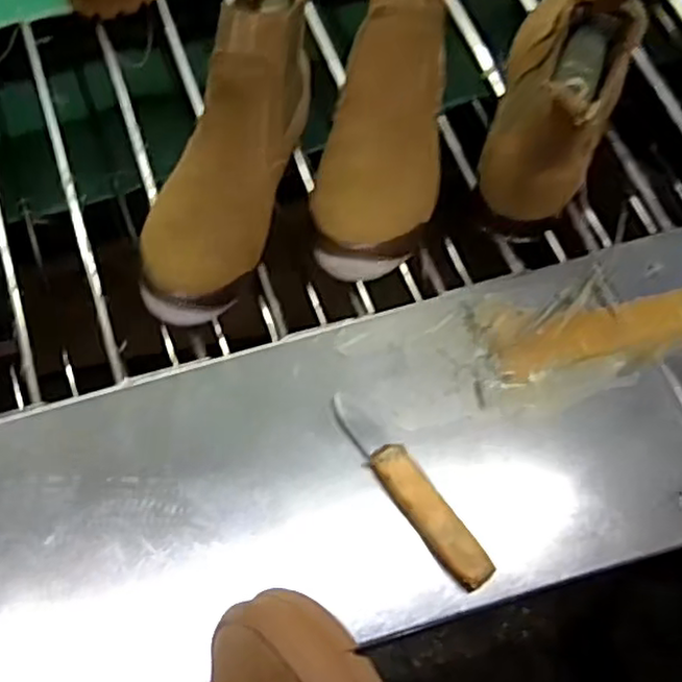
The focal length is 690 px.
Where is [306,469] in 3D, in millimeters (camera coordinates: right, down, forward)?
(-25, 95, 496)

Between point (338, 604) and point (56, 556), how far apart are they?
197 mm

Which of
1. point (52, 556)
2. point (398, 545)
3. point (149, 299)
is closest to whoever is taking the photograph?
point (52, 556)

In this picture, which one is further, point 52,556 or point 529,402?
point 529,402

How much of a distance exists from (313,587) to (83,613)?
0.517 feet

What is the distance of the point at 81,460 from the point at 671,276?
1.601ft

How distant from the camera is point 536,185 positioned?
0.632 metres

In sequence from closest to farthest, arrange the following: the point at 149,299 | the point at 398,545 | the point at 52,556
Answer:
the point at 52,556, the point at 398,545, the point at 149,299

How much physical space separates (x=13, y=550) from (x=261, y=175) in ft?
1.138

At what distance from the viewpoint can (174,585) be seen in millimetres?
431

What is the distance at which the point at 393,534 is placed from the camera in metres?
0.486

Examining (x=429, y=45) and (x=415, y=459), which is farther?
(x=429, y=45)

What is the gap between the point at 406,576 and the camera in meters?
0.467

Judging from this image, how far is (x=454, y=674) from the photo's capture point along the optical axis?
42.85 inches

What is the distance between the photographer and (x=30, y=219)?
0.988 metres

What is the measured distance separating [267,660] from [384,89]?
45.6 centimetres

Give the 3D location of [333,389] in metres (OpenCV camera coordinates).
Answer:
(-0.008, 0.041, 0.529)

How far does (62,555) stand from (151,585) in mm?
67

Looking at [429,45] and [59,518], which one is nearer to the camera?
[59,518]

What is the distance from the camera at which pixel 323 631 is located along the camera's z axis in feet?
1.165

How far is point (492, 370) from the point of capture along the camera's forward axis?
564 millimetres

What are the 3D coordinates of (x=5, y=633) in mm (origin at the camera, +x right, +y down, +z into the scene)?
(-220, 192, 395)

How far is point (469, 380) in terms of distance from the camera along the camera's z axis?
557 mm
